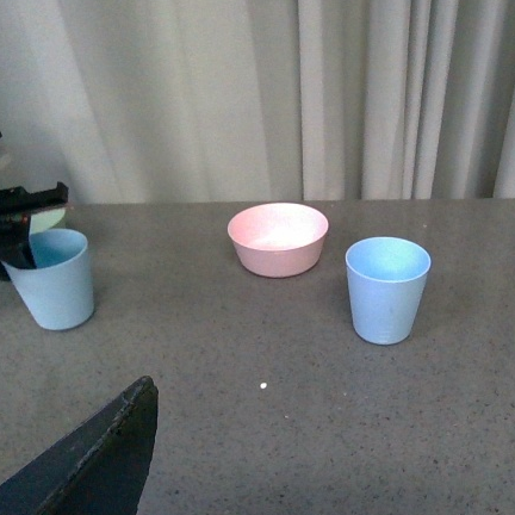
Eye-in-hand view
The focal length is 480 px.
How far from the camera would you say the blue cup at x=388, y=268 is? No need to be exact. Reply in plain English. 48 centimetres from the camera.
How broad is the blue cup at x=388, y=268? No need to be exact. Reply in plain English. That'd be about 7 centimetres.
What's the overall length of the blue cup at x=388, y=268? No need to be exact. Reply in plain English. 10 centimetres end to end.
